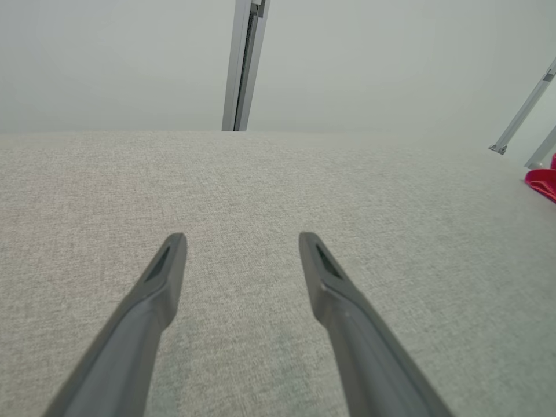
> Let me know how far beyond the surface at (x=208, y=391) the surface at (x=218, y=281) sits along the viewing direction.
3.9 centimetres
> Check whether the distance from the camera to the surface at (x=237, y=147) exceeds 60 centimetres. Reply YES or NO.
NO
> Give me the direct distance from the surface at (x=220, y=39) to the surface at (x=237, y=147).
30.6 centimetres
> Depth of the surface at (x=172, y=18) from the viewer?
42.9 centimetres
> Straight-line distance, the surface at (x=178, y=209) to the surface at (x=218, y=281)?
6.4 centimetres
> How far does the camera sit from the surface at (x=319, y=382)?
12.5 centimetres
